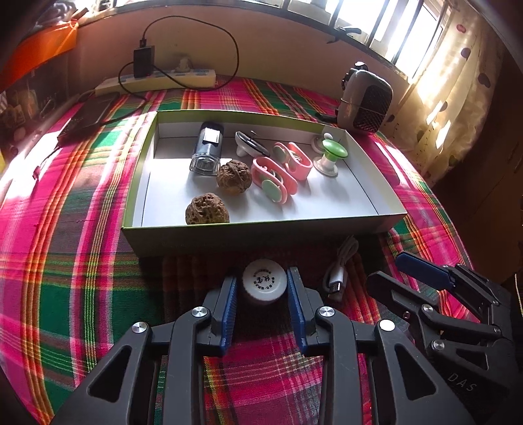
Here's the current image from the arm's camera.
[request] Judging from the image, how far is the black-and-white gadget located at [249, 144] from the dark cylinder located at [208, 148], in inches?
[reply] It comes to 1.5 in.
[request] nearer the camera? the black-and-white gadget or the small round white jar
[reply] Going with the small round white jar.
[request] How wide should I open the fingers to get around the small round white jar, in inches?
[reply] Close to 1.0 in.
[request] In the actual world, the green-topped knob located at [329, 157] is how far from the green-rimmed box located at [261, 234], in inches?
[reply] It's about 5.6 in.
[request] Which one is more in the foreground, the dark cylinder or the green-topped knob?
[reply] Looks like the dark cylinder.
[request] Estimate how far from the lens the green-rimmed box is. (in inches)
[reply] About 4.9 in from the camera.
